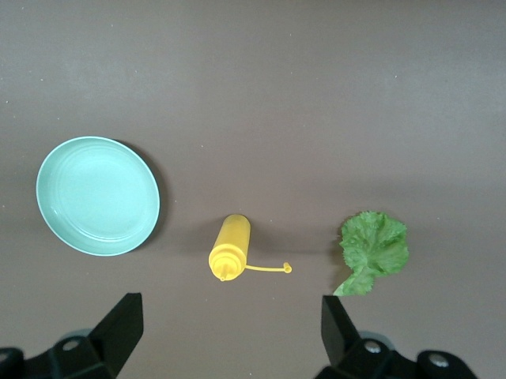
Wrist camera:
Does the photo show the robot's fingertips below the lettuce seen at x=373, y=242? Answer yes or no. Yes.
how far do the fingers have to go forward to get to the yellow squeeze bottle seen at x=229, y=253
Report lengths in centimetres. Approximately 20.5 centimetres.
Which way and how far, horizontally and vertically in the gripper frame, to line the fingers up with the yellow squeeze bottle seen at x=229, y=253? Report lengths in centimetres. 1.8 centimetres left; 4.0 centimetres down.
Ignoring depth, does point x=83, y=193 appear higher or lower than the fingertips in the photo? Higher.
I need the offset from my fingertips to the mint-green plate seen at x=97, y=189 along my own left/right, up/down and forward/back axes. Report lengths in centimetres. 24.5 centimetres left; 2.2 centimetres up; 34.5 centimetres forward.
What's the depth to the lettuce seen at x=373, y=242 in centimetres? Approximately 51.2 centimetres.
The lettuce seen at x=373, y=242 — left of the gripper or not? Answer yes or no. No.
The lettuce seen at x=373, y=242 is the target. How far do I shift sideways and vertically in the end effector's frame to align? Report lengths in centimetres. 21.3 centimetres right; 6.8 centimetres down.
